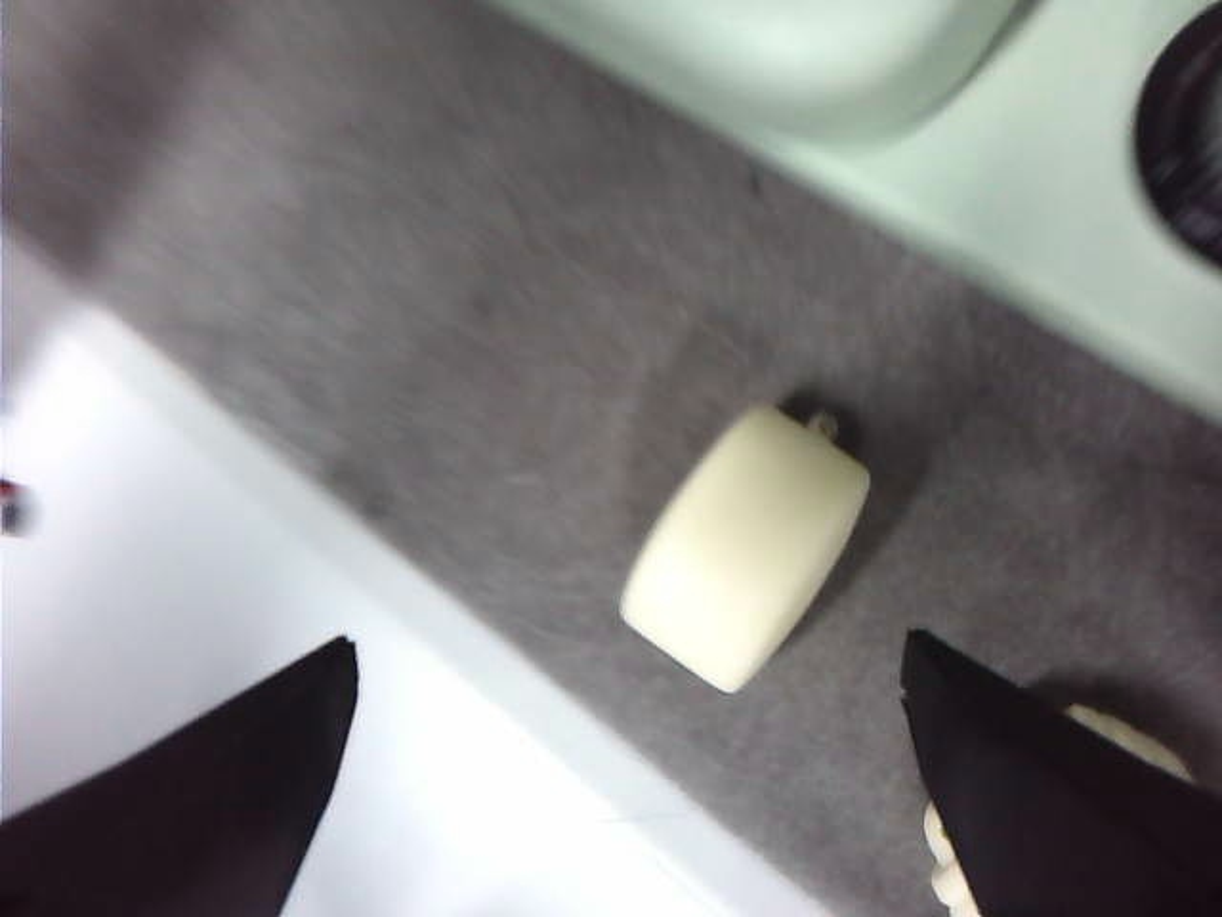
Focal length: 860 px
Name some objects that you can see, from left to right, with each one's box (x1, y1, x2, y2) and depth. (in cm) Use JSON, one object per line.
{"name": "light green plastic tray", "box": [493, 0, 1222, 420], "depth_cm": 14.4}
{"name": "pale yellow block", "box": [621, 407, 869, 692], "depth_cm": 17.6}

